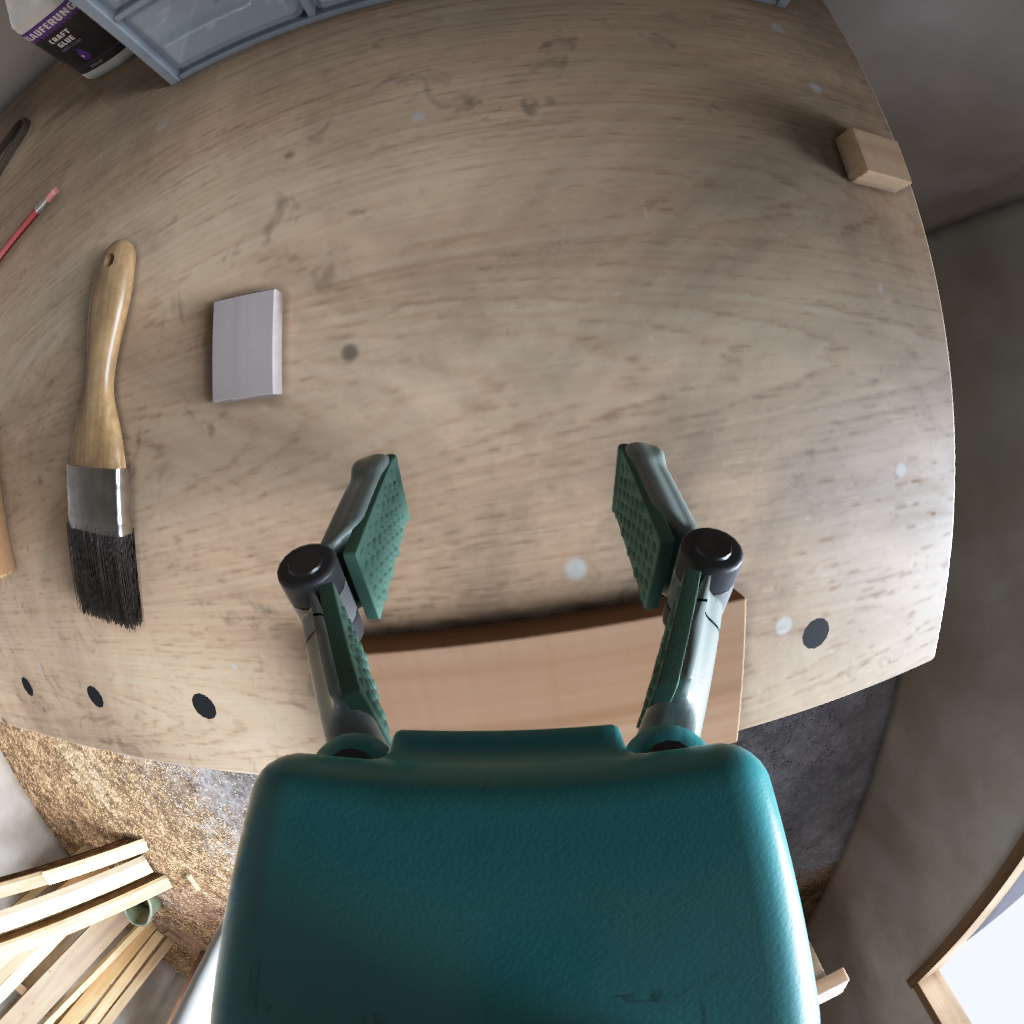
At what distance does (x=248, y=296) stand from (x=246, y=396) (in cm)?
4.7

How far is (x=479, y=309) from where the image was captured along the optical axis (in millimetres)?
191

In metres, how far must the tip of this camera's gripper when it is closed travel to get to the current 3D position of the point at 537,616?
0.096

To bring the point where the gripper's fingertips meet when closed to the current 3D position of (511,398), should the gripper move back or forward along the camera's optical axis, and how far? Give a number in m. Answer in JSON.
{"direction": "forward", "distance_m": 0.062}

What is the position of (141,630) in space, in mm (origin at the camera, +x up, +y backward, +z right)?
(-73, -223, -227)

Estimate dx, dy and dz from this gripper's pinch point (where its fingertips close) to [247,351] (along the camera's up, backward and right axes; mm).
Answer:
(70, -49, -120)

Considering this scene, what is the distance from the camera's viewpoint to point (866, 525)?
208 millimetres

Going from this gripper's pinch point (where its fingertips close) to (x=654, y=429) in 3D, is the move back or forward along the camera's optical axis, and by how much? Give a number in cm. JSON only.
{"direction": "forward", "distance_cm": 6.4}

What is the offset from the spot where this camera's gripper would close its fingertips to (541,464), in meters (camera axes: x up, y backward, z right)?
(0.017, -0.067, 0.014)

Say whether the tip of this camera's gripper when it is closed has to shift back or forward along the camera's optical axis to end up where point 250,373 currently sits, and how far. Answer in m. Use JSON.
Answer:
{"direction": "forward", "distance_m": 0.051}

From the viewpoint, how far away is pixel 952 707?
918 millimetres

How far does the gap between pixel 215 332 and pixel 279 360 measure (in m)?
0.038

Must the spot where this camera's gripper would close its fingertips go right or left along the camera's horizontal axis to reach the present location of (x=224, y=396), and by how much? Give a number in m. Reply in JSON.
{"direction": "left", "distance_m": 0.133}

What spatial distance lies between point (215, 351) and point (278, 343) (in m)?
0.034

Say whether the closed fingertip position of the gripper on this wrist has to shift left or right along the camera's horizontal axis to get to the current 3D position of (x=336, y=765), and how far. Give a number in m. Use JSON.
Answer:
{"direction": "left", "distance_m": 0.022}

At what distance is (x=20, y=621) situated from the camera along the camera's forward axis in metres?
0.227

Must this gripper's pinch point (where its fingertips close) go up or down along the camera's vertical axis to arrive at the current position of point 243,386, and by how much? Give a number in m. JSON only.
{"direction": "up", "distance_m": 0.054}

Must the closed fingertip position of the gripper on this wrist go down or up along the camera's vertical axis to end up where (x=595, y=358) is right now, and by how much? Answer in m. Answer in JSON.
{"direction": "up", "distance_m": 0.063}

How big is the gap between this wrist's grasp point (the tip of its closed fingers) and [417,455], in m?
0.081

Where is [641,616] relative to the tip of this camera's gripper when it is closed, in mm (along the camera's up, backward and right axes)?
(-49, -61, 57)
